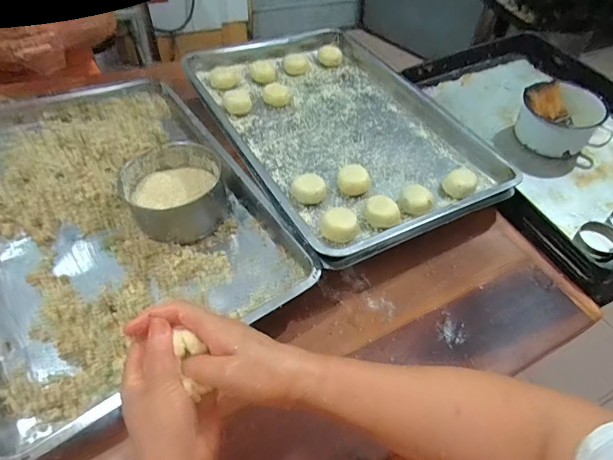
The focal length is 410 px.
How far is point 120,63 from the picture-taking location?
1757 millimetres

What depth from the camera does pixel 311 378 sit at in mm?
324

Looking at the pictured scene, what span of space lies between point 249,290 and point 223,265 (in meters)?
0.057

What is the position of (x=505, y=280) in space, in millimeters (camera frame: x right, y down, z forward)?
(300, 76, 597)

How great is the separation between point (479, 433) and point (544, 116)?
0.689m

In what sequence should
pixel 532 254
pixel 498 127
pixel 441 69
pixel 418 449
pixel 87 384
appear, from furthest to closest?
pixel 441 69
pixel 498 127
pixel 532 254
pixel 87 384
pixel 418 449

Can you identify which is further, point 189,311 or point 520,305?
point 520,305

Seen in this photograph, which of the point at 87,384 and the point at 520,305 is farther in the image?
the point at 520,305

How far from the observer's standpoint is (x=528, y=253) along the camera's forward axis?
634mm

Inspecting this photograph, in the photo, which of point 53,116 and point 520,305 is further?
point 53,116

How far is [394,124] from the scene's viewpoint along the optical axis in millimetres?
788

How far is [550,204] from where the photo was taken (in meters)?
0.710

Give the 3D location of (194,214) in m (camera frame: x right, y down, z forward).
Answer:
(-0.161, -0.022, 0.595)

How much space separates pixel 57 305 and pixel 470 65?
965 millimetres

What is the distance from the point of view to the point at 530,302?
575 mm

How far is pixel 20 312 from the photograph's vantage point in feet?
1.728

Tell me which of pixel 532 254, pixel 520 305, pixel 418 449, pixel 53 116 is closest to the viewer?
pixel 418 449

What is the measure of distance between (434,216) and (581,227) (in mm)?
286

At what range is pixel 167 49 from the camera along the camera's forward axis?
214.4cm

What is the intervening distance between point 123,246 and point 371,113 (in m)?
0.516

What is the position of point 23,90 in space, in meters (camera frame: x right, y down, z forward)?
(-0.577, -0.286, 0.860)

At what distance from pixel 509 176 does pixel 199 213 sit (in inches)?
19.76

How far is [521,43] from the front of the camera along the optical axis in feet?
3.098
